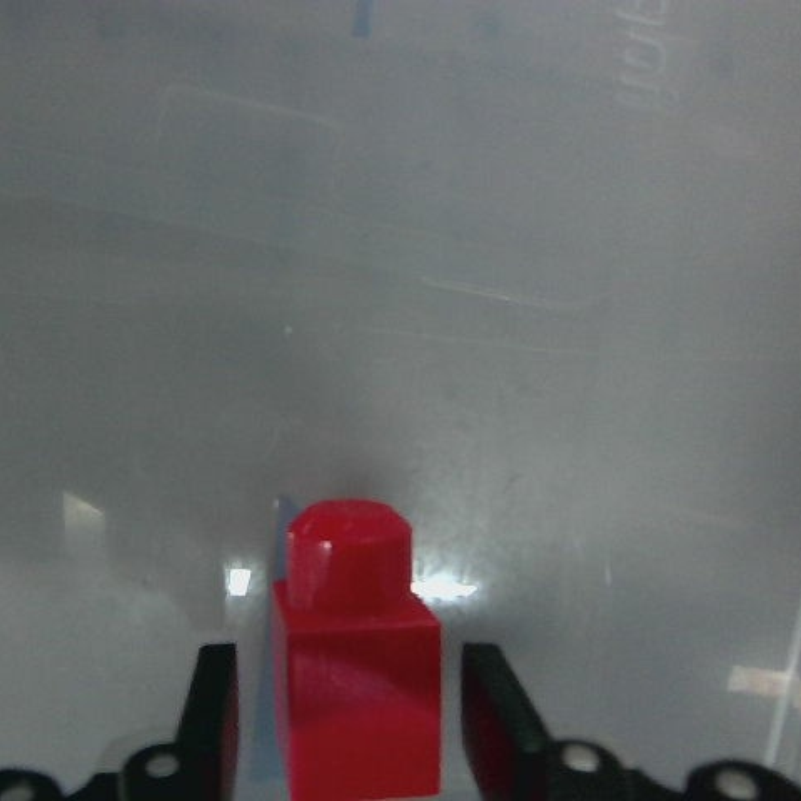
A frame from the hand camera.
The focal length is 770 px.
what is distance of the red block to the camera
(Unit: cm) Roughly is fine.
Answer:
15
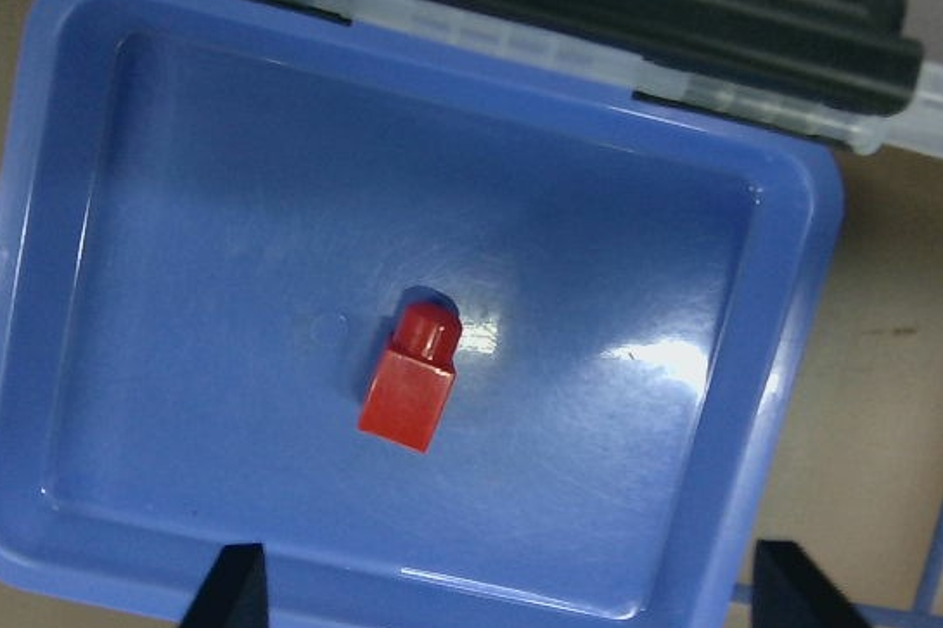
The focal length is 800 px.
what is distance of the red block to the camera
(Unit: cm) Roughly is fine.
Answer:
33
